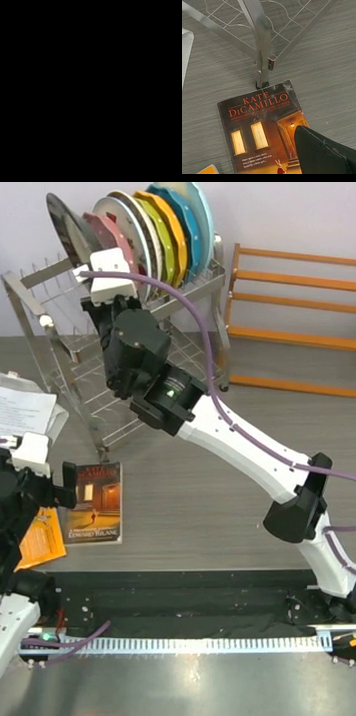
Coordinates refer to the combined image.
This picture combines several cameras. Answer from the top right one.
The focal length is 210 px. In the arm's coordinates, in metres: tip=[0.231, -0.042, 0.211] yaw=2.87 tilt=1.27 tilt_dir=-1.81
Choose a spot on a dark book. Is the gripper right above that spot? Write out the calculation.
Dark book: at (264, 145)
Spot straight below the gripper: (246, 162)
Gap right in the image ~ 0.027 m
Gap up in the image ~ 0.024 m
Image right, in the arm's axes = (cos(yaw), sin(yaw)) = (cos(2.87), sin(2.87)) = (-0.963, 0.268)
Image up, in the arm's axes = (-sin(yaw), cos(yaw)) = (-0.268, -0.963)
Move = gap right * image right + gap up * image up = 0.027 * (-0.963, 0.268) + 0.024 * (-0.268, -0.963) = (-0.032, -0.016) m
Goal = tip + move = (0.231, -0.042) + (-0.032, -0.016) = (0.199, -0.058) m
Length of the move = sqrt((-0.032)**2 + (-0.016)**2) = 0.036 m
Lined up (within 0.02 m)? 0.036 >= 0.02, so no
